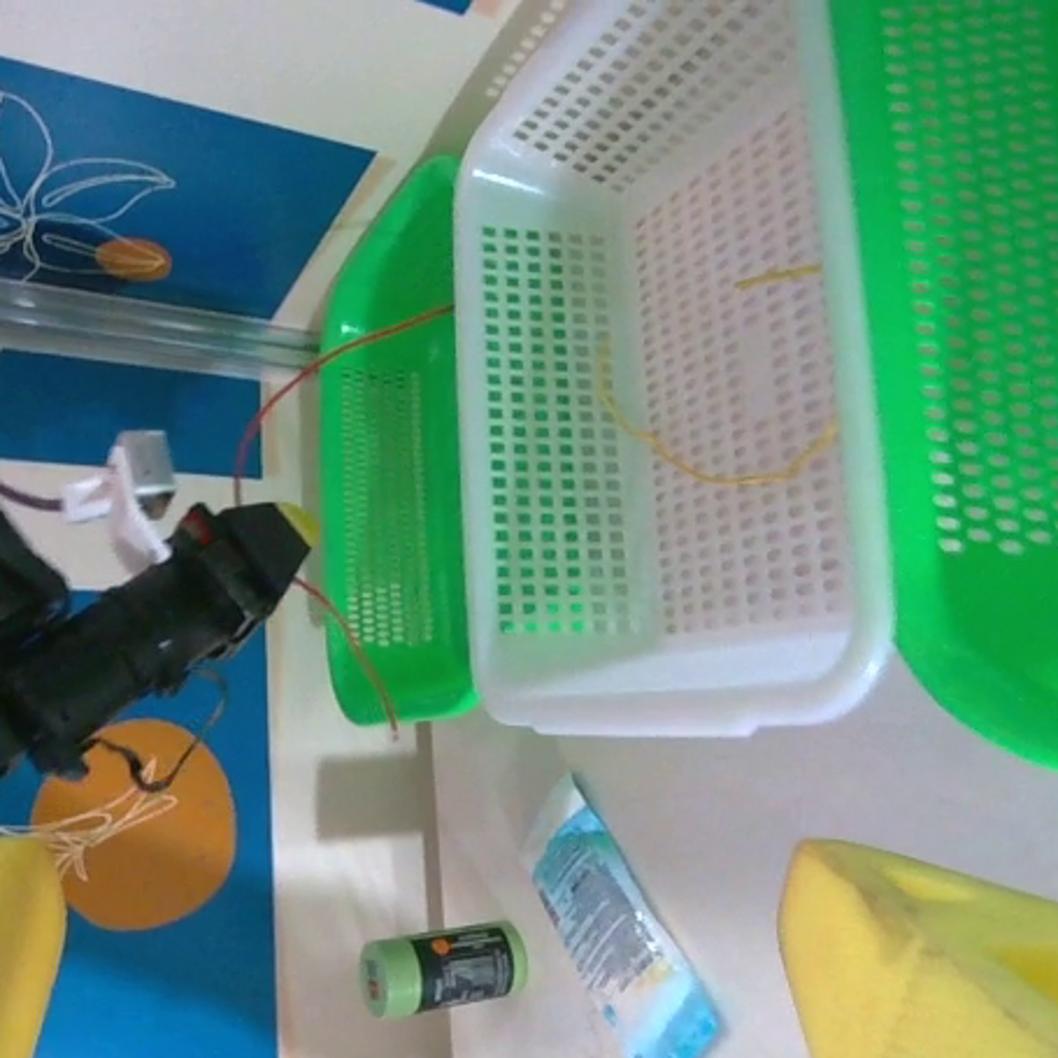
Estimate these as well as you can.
10cm of clearance, enough for the green cylinder at (431, 970)?
A. No
B. Yes
B

So how far away from us is the white basket at (654, 603) in this picture?
A. 52.1cm
B. 93.6cm
C. 16.2cm
D. 29.0cm
A

I need the length of the green cylinder at (431, 970).
A. 44.1cm
B. 22.7cm
C. 11.7cm
D. 6.0cm
C

Between the green basket at (391, 440) and the green cylinder at (431, 970), which is nearer the lens?
A. the green basket
B. the green cylinder
B

What's the spatial distance between the white basket at (654, 603) and the green cylinder at (431, 970)?
A. 29.3cm
B. 43.5cm
A

